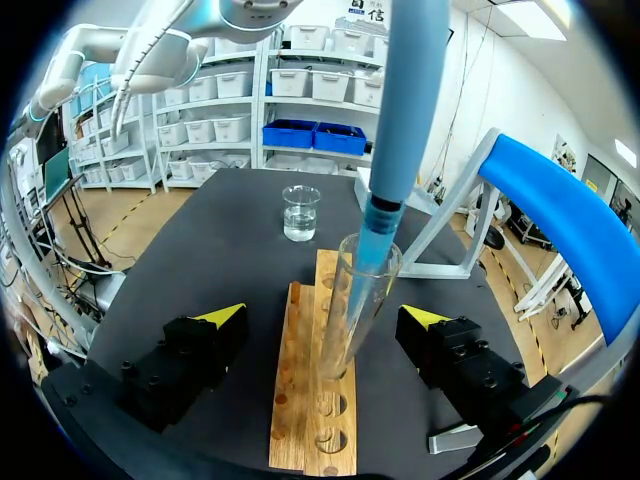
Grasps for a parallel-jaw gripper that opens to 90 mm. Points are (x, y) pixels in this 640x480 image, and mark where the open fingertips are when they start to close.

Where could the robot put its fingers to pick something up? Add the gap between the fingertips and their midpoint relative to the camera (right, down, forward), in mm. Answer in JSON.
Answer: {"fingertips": [[276, 208], [324, 211]], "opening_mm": 83, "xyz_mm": [-42, -41, 366]}

